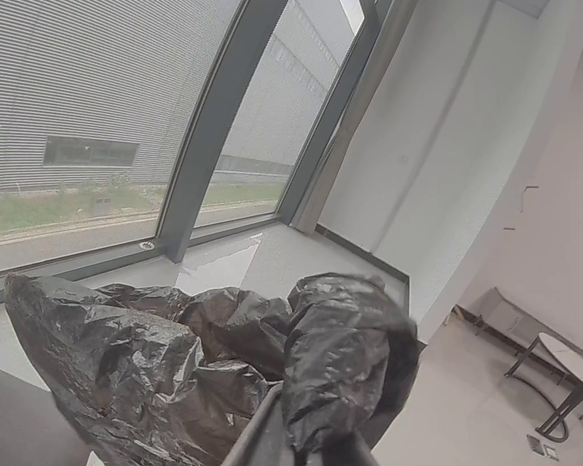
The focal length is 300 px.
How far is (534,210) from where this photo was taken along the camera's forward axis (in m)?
2.15

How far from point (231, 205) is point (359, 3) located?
1.87 metres

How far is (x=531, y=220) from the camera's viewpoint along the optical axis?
7.115 feet

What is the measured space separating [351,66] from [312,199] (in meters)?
1.24

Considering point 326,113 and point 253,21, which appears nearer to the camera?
point 253,21

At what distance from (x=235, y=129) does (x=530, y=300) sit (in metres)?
2.88

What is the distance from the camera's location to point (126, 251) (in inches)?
48.97

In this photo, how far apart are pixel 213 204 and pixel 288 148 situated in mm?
882

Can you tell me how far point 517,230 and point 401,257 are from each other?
1.11m

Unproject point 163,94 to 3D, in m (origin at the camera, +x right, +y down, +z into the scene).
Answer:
(-0.513, -0.557, 1.067)

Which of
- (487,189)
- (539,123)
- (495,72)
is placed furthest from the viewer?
(495,72)

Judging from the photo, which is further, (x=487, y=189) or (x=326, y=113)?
(x=326, y=113)

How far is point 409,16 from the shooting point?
221.9cm

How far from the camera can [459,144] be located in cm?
239.7

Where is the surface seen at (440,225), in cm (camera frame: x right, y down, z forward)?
(137.6, -6.4, 255.5)

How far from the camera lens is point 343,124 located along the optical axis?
2.51m

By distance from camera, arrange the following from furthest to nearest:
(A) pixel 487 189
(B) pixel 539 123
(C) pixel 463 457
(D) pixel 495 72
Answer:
(D) pixel 495 72 > (A) pixel 487 189 > (B) pixel 539 123 > (C) pixel 463 457

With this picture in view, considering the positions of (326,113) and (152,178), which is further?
(326,113)

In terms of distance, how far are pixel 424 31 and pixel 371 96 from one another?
0.88 metres

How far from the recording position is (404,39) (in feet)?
7.86

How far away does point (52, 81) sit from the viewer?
66.0cm

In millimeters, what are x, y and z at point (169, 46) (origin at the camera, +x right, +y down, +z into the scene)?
(-459, -703, 952)

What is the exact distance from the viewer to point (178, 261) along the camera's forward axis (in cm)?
146.7
